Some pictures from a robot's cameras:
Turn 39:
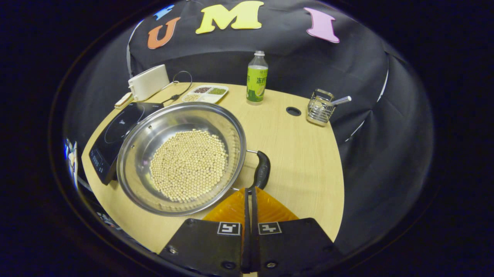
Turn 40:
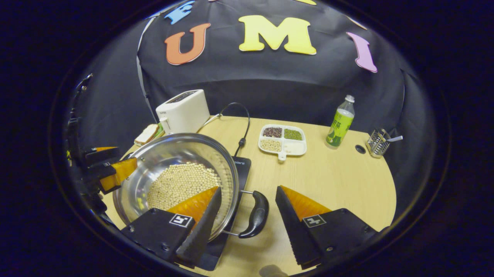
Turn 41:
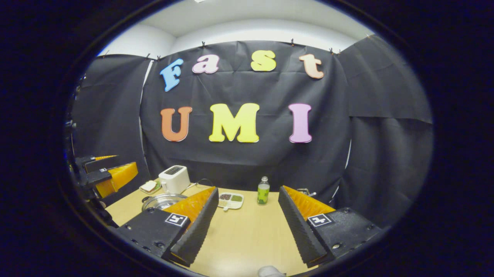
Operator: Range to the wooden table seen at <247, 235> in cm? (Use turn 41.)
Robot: 39.7 cm.
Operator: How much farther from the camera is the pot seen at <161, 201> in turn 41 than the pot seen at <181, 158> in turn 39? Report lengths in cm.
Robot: 19.1 cm.
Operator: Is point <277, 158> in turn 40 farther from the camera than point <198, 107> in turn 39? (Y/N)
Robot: Y.
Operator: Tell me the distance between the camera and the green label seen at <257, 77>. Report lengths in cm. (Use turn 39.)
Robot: 33.4 cm.
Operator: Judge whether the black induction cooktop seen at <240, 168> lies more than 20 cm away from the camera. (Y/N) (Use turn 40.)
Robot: Y.
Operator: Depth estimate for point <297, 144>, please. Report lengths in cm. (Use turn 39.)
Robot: 30.8 cm.
